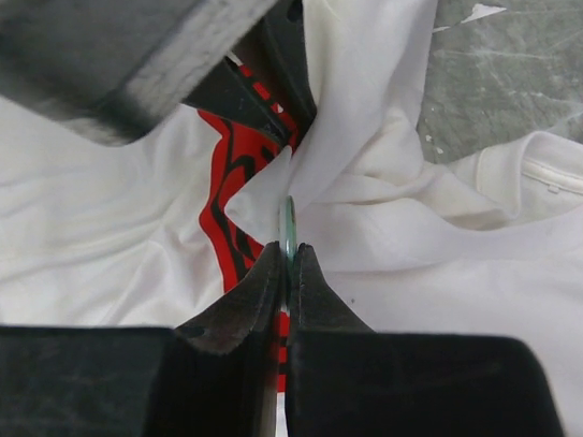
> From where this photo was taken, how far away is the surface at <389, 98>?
20.4 cm
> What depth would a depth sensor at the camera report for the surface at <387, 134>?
20.4 cm
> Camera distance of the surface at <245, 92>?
14.4 cm
